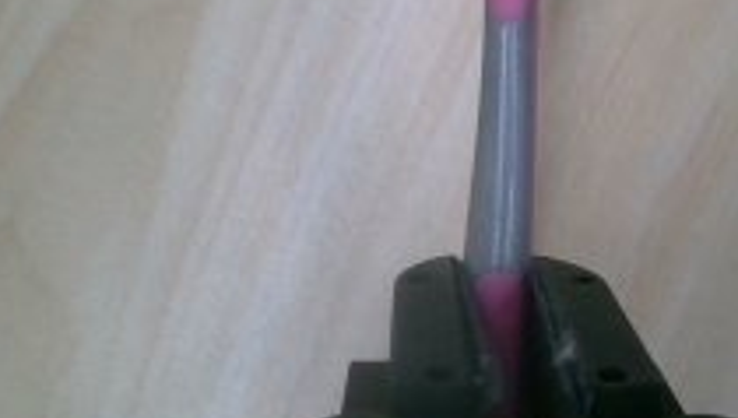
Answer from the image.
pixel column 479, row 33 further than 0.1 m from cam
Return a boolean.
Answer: true
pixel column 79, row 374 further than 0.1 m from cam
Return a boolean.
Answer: true
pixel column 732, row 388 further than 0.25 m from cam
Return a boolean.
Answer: false
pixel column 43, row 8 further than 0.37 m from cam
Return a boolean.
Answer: false
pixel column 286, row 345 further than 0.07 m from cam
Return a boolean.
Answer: true
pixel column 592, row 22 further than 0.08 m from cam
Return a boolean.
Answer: true
